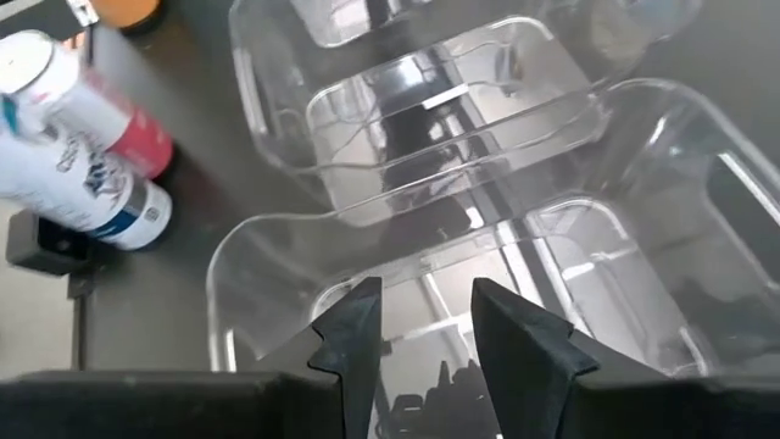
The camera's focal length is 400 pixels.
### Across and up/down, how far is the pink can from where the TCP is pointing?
Slide 23.2 cm left and 4.7 cm up.

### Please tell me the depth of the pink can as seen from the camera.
About 26.0 cm from the camera.

